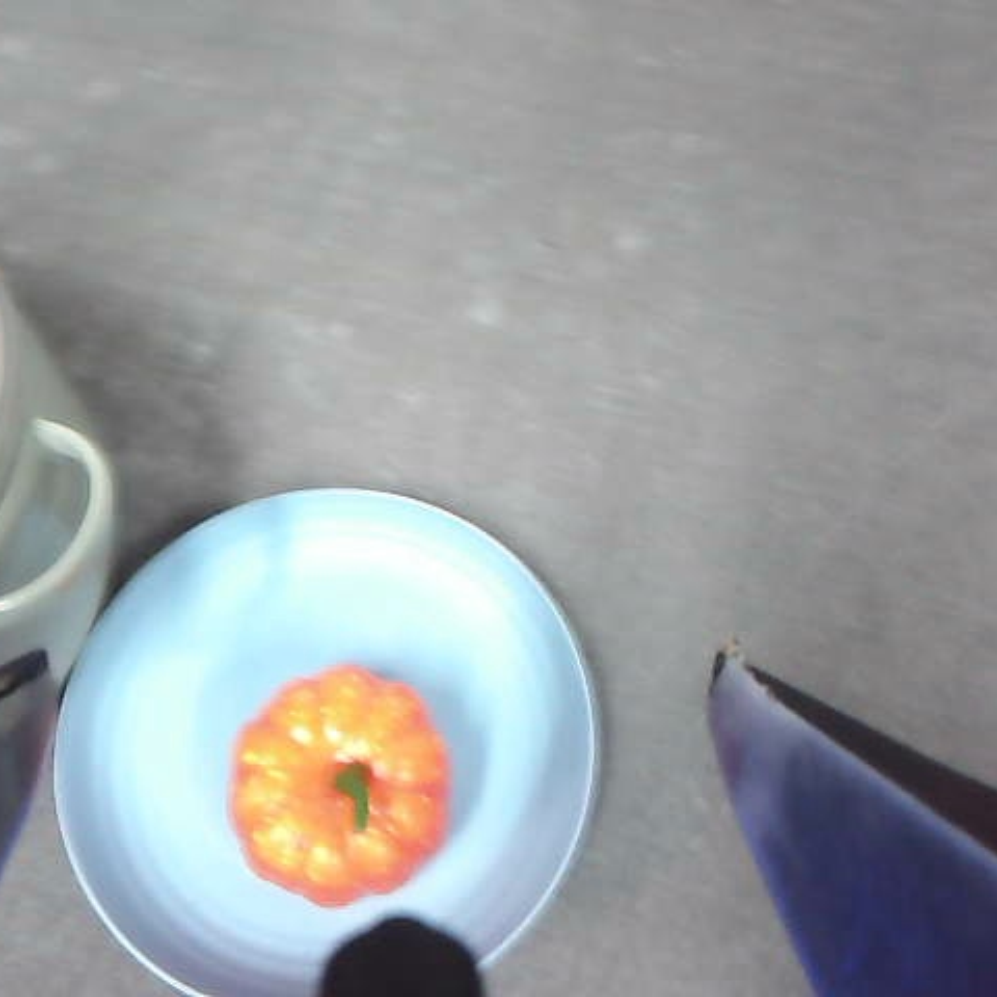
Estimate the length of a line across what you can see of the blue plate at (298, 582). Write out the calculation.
Actual span ≈ 20.1 cm
Opposite edges: (56, 785), (590, 693)
Apparent span = √((590 - 56)² + (785 - 693)²) = 542 px
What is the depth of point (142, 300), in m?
0.487
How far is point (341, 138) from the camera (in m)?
0.541
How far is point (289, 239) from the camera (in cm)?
50.4
